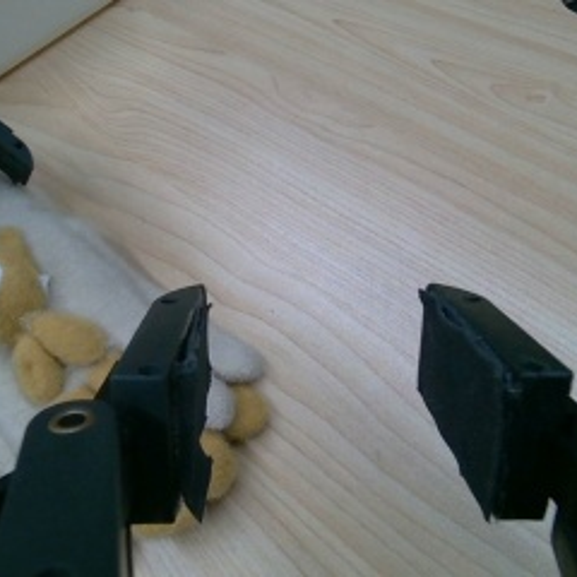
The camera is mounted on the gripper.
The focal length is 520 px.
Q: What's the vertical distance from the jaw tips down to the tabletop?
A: approximately 0.101 m
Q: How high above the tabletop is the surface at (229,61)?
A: approximately 0.000 m
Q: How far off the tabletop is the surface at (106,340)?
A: approximately 0.033 m
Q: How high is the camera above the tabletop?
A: approximately 0.201 m
